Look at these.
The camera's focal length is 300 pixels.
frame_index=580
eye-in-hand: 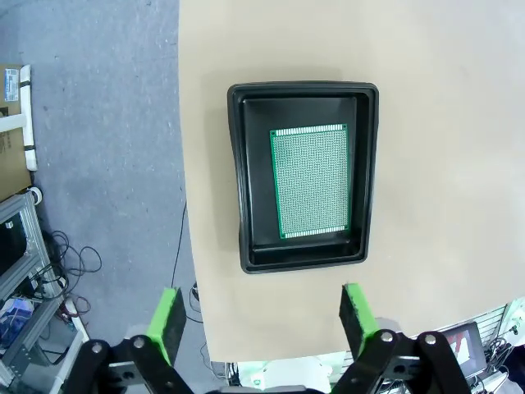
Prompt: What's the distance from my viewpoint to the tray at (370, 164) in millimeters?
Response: 273

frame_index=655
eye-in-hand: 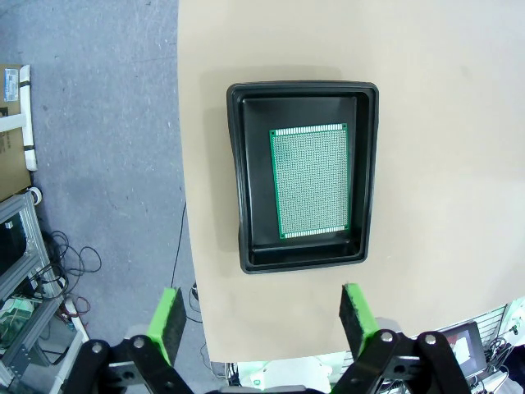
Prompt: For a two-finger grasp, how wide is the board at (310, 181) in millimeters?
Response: 79

